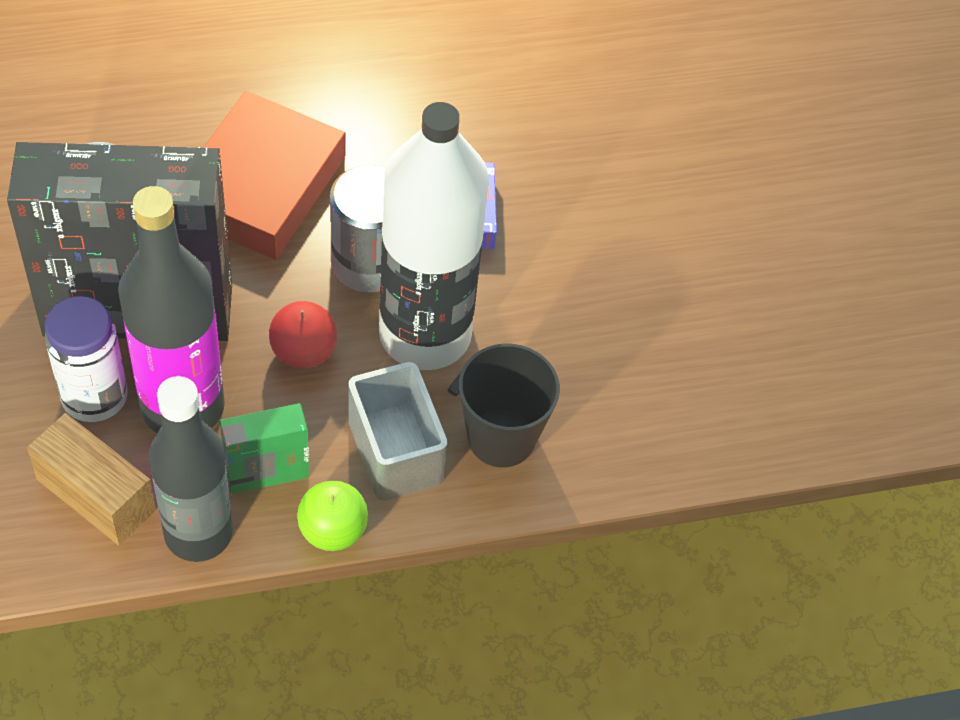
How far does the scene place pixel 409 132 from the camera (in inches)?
70.63

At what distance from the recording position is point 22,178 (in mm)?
1472

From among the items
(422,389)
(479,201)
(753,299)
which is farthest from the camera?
(753,299)

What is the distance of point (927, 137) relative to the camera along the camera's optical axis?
1.836 metres

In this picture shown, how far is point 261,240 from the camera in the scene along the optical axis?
1.681 metres

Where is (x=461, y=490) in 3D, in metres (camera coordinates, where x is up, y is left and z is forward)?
(-0.117, 0.017, 1.577)

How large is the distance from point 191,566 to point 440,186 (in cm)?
39.5

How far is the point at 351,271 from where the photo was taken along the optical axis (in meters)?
1.656

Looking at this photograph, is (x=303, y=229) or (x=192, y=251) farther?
(x=303, y=229)

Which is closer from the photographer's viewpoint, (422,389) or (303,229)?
(422,389)

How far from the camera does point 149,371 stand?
1.495m

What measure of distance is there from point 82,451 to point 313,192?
36.8 centimetres

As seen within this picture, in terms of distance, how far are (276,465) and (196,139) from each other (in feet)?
1.329

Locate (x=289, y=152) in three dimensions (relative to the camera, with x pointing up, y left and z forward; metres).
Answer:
(0.202, 0.186, 1.719)

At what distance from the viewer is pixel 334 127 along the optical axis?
1740 mm

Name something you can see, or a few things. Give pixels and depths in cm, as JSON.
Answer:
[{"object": "box", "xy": [265, 448], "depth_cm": 150.8}, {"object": "bin", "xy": [397, 431], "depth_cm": 160.2}]

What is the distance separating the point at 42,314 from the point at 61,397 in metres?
0.085

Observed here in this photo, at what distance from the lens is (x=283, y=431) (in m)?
1.498
